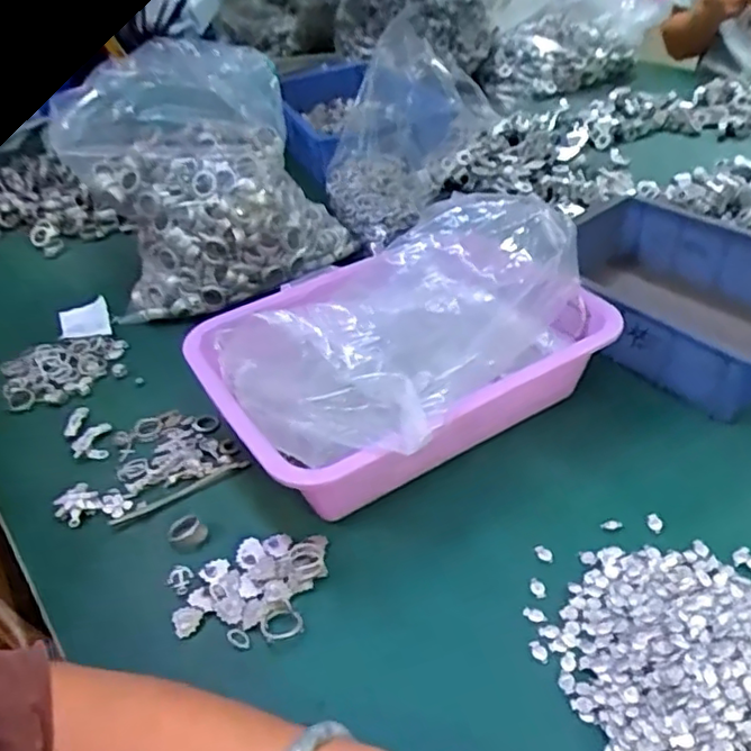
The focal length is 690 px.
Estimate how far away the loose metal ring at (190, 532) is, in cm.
49.7
